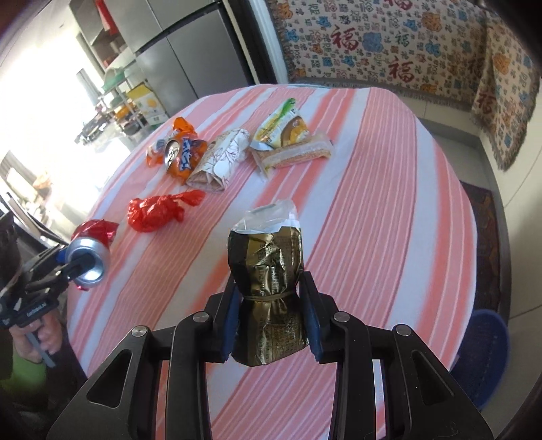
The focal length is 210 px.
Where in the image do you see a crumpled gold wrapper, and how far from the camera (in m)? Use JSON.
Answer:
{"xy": [268, 291], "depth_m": 0.095}

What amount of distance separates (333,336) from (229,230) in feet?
0.556

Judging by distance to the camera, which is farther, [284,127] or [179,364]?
[284,127]

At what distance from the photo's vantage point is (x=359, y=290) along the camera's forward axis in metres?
0.156

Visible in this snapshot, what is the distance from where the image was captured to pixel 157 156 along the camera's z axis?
0.310m

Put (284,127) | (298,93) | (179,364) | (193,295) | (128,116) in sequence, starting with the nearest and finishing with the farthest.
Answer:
1. (179,364)
2. (193,295)
3. (284,127)
4. (298,93)
5. (128,116)

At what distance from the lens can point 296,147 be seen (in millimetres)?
224

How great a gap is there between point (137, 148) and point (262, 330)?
53.0 cm

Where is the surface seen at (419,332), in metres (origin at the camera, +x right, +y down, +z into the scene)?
(0.123, 0.090, 0.119)

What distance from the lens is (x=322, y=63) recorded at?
0.731 meters

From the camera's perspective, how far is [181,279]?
20.6 centimetres

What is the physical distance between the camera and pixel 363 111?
267 mm

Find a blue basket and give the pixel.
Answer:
(488, 355)

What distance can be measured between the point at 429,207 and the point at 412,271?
74mm

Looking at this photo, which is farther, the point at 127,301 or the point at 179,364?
the point at 127,301

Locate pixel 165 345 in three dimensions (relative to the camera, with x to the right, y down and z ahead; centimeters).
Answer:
(-4.0, 4.8, 6.4)

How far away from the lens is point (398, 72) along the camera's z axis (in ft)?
1.933

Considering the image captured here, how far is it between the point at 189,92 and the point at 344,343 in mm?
1481

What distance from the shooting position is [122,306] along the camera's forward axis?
0.683ft
